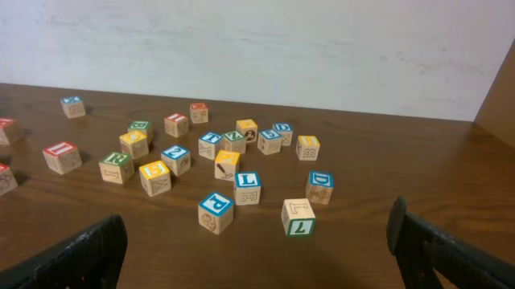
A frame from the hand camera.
Q: Sweeping a sheet leftward across the whole view, which ends up covered last: the yellow-faced cube @ column 154, row 172 or the blue-edged cube @ column 247, row 183?
(a) the yellow-faced cube (b) the blue-edged cube
A: (a)
Q: Coming at the yellow-faced cube @ column 154, row 172 from the side opposite the blue-edged cube @ column 247, row 183: is that the right or left in the camera image?
(a) right (b) left
A: (b)
